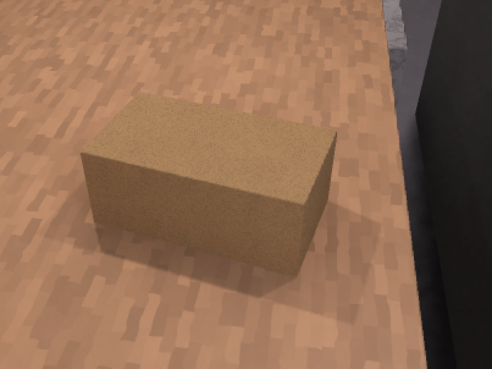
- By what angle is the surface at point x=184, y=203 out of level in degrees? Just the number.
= 90
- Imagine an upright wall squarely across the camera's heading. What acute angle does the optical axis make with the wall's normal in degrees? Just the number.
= 38
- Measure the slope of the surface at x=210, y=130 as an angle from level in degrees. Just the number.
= 0
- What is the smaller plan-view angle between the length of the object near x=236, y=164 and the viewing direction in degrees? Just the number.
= 71
